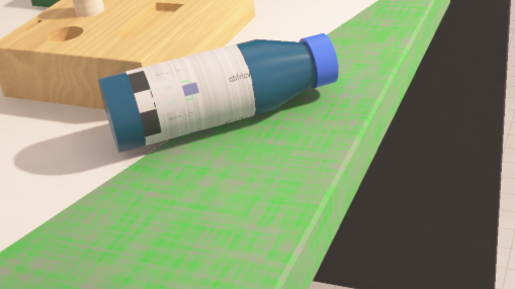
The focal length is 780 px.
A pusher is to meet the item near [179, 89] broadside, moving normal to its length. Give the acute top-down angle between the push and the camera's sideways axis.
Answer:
75 deg.
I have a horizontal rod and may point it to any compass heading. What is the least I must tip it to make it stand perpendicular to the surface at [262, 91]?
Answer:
3 deg.
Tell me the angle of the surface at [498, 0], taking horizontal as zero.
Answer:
90 deg.
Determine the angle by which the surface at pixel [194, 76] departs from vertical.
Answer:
52 deg.
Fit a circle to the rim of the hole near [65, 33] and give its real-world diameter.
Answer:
0.9 inches.
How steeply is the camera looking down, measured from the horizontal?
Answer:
32 deg.
